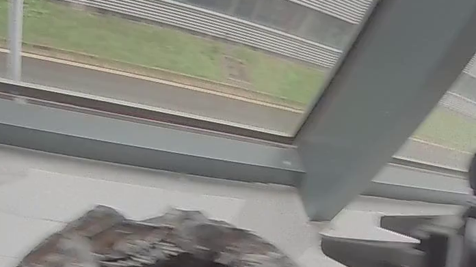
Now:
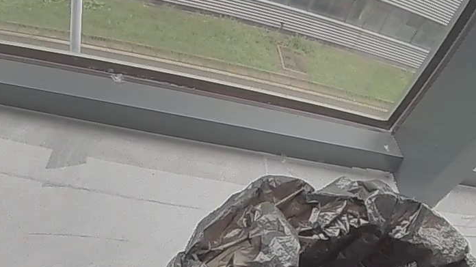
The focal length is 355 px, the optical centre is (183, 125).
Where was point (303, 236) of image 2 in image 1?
[110, 263]
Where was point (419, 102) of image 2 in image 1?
[317, 118]
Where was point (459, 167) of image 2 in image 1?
[357, 179]
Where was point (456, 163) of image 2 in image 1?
[353, 175]
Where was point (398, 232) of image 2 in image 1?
[224, 258]
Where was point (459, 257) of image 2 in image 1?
out of view
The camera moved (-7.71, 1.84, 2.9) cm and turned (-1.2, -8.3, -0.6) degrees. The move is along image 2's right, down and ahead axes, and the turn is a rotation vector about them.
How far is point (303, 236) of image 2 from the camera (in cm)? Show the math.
In image 1: (110, 263)
Lens distortion: too large to triangulate
Depth ≈ 17.6 cm
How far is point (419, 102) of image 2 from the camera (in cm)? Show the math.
In image 1: (317, 118)
Lens distortion: too large to triangulate
Depth ≈ 53.4 cm
